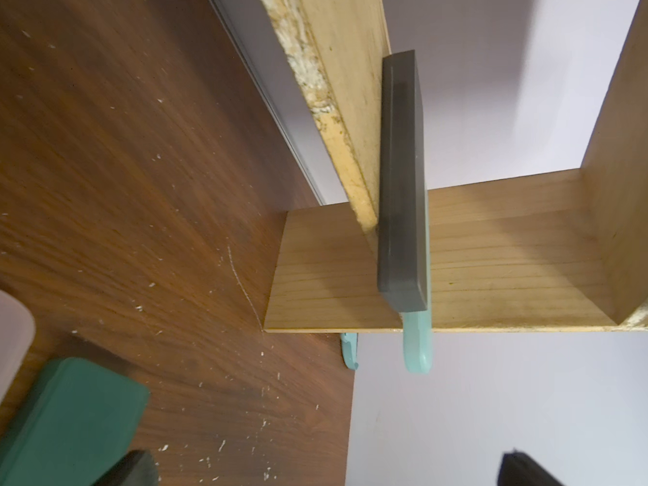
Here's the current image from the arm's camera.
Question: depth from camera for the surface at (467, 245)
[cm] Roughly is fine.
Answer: 41 cm, roughly.

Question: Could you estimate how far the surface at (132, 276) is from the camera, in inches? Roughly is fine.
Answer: Close to 12 in.

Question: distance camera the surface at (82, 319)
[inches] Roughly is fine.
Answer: About 10 in.

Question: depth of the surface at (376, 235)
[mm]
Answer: It's 243 mm away.

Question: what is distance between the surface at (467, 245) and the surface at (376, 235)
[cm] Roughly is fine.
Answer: roughly 22 cm

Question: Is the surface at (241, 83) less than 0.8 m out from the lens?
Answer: Yes.

